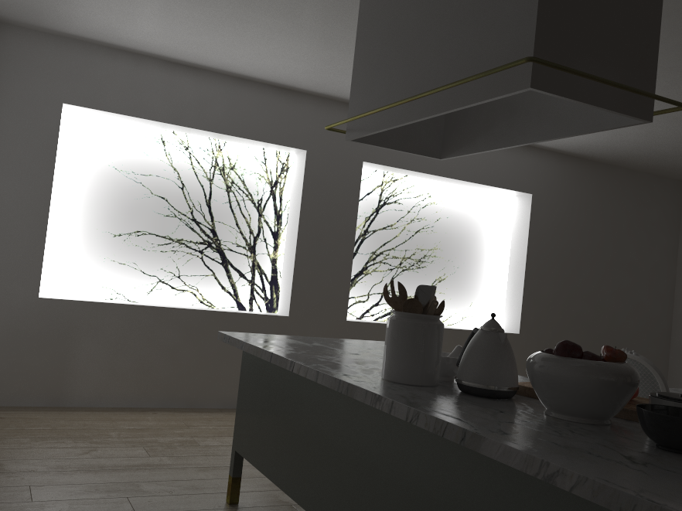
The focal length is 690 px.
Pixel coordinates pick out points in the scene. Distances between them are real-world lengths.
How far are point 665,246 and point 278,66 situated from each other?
4.61m

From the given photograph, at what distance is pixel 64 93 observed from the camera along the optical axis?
438cm

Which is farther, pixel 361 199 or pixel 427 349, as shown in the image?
pixel 361 199

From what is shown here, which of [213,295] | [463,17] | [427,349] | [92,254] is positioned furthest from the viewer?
[213,295]

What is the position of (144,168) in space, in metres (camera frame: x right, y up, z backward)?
(-1.45, 0.64, -5.02)

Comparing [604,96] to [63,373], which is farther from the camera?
[63,373]

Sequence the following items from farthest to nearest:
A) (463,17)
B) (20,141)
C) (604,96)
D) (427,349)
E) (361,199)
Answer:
(361,199)
(20,141)
(427,349)
(463,17)
(604,96)

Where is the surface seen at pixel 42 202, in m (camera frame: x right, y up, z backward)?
(-1.90, 0.34, -4.34)

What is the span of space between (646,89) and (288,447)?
64.3 inches

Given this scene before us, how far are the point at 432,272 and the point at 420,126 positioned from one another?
12.6 ft

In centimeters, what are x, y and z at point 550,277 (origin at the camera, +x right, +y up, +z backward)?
(192, -20, -632)

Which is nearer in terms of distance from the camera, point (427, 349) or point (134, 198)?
point (427, 349)

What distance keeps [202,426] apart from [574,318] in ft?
12.4

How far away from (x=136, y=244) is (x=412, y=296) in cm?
245

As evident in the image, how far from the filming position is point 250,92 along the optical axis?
16.3ft

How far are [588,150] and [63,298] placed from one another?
14.8 ft

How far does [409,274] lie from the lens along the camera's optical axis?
6.10 metres

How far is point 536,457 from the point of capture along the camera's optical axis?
128 cm

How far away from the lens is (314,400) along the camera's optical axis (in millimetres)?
2321

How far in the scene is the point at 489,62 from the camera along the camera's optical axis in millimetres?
1685

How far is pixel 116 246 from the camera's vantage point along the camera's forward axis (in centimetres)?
495

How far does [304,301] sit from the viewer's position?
5.19m

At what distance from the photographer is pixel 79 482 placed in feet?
9.88
